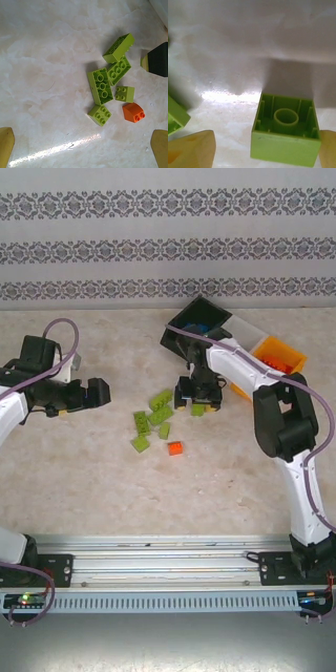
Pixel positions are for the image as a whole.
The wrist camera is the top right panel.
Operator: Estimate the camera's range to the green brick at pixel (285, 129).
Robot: roughly 0.084 m
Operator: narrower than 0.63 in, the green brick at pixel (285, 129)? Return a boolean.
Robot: false
